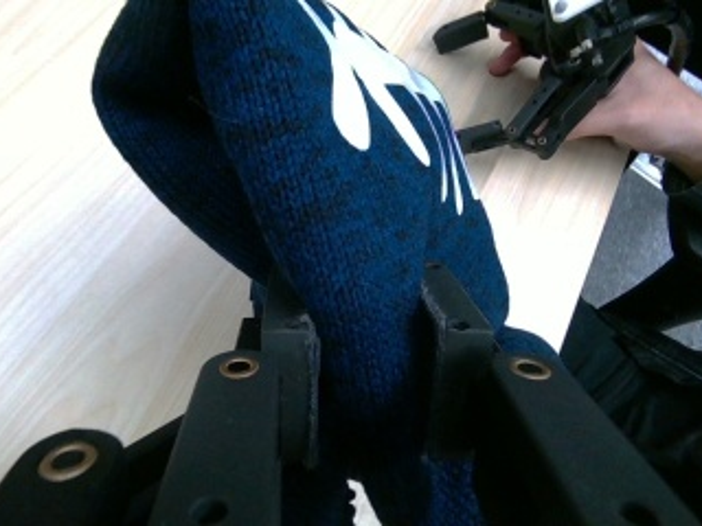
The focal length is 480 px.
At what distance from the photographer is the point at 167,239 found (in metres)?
0.289

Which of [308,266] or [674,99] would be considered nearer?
[308,266]

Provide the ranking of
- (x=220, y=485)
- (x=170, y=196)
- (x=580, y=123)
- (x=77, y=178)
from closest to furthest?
(x=220, y=485)
(x=170, y=196)
(x=77, y=178)
(x=580, y=123)

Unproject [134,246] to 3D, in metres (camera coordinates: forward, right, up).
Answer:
(0.281, -0.132, 0.010)

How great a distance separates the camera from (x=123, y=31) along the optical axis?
85 mm

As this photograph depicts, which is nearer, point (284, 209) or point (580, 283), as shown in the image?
point (284, 209)

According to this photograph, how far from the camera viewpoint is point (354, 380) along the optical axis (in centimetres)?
8.4

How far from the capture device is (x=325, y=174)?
0.082m

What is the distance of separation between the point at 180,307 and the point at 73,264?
6.7 cm

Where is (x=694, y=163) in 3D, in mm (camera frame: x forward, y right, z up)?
(377, 257, 75)

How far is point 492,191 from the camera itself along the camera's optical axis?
377 mm

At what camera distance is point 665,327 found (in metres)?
0.573

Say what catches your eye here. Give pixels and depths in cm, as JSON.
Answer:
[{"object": "blue knitted hat", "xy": [343, 187], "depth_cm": 8.3}]

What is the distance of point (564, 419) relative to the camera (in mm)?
63

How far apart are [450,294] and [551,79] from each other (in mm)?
298

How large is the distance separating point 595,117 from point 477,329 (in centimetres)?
32.8

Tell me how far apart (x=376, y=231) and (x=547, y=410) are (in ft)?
0.129

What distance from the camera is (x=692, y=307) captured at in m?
0.526
